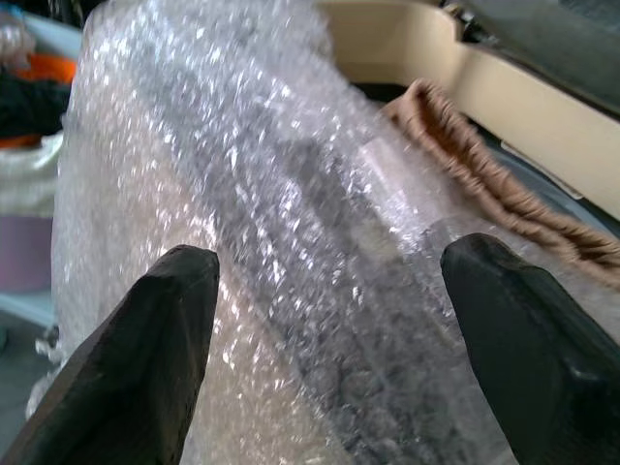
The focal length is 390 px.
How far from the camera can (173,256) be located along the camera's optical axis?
0.092m

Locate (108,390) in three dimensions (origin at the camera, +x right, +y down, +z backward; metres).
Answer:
(-0.029, 0.023, -0.056)

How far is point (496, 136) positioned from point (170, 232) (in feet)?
1.292

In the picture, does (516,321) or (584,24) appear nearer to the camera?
(516,321)

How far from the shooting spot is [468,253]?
0.090 metres

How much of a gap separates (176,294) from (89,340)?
15mm

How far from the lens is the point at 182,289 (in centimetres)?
7.3

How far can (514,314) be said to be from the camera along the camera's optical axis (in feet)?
0.230

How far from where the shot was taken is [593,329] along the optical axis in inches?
2.46

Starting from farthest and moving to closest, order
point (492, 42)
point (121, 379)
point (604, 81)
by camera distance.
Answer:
point (492, 42), point (604, 81), point (121, 379)

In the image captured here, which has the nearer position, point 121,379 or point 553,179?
point 121,379

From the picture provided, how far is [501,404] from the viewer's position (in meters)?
0.076

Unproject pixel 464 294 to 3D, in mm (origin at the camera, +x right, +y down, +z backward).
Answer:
(36, 15, -92)

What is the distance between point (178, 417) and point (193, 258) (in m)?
0.034

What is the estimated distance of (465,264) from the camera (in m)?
0.090

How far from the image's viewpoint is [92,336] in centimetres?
6.4

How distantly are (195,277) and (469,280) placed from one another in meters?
0.060

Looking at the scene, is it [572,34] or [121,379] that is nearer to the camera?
[121,379]

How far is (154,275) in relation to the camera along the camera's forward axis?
7.6 cm

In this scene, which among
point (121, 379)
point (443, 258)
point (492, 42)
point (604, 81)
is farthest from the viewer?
point (492, 42)

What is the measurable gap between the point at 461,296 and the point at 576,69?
36.0 centimetres

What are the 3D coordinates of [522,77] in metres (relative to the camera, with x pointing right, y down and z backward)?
(0.213, -0.152, -0.393)

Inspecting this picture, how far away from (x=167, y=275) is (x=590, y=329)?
7.4 centimetres
